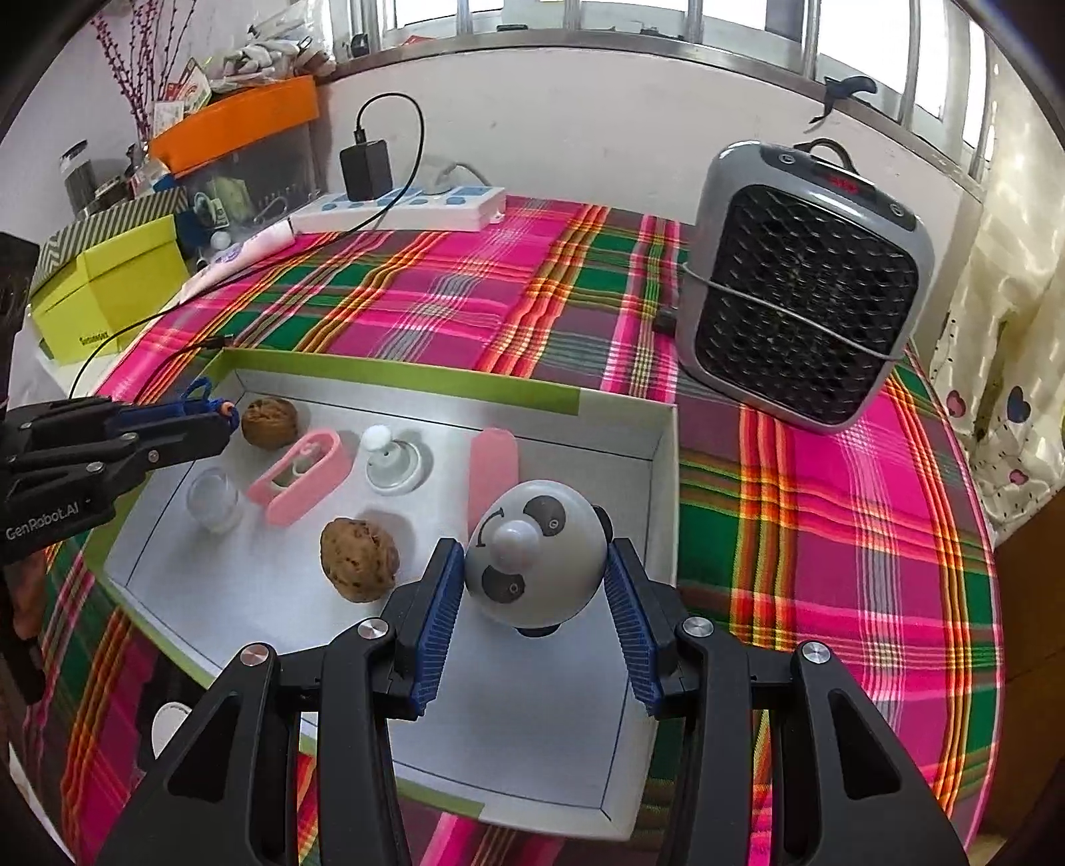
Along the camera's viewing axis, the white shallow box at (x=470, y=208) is 323 millimetres out.
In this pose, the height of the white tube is 26 millimetres.
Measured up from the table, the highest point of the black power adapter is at 97 millimetres.
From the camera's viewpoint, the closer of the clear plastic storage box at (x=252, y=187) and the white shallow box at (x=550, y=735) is the white shallow box.
